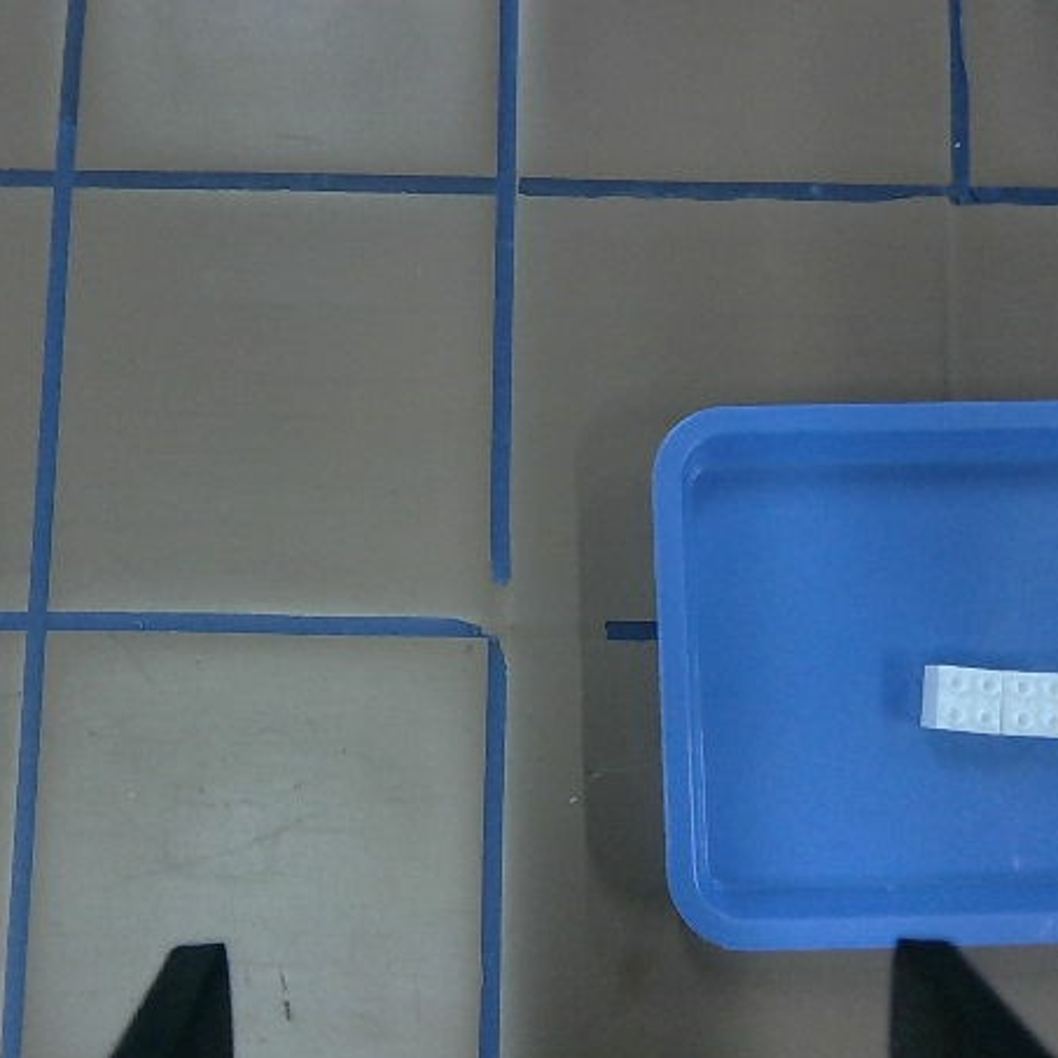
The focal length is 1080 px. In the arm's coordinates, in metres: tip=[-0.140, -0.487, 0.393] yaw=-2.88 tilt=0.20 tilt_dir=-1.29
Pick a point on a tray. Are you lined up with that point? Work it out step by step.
Tray: pixel (781, 797)
Where the gripper would land: (511, 751)
Gap right in the picture ≈ 0.137 m
Gap up in the picture ≈ -0.024 m
Picture right, in the arm's axes = (cos(yaw), sin(yaw)) = (cos(-2.88), sin(-2.88)) = (-0.966, -0.259)
Picture up, in the arm's axes = (-sin(yaw), cos(yaw)) = (0.259, -0.966)
Move = gap right × picture right + gap up × picture up = 0.137 × (-0.966, -0.259) + (-0.024) × (0.259, -0.966) = (-0.139, -0.012) m
New position = tip + move = (-0.140, -0.487) + (-0.139, -0.012) = (-0.279, -0.499) m
Distance to move = √((-0.139)² + (-0.012)²) = 0.140 m
Lined up (within 0.02 m)? 0.140 ≥ 0.02, so no
